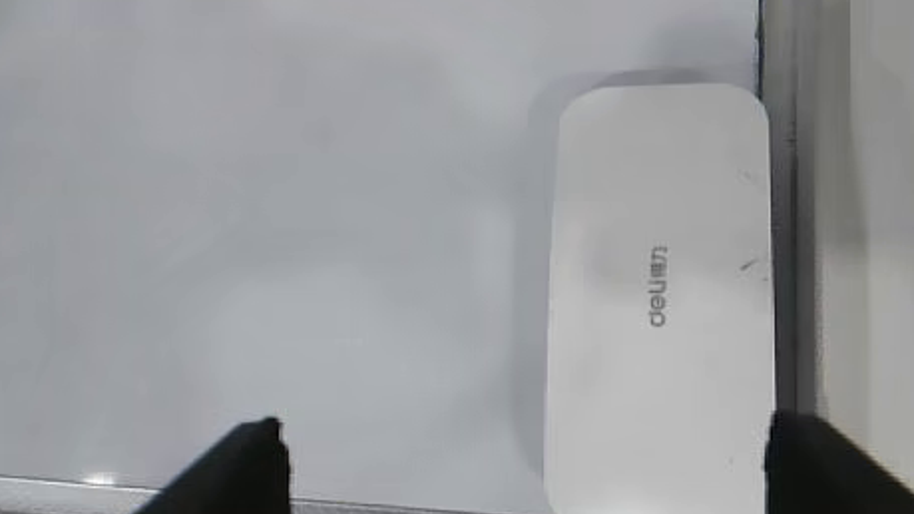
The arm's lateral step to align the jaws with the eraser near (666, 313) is 4 cm right.
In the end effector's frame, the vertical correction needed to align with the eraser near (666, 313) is 4 cm down.
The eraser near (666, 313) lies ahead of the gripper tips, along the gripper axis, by 13 cm.
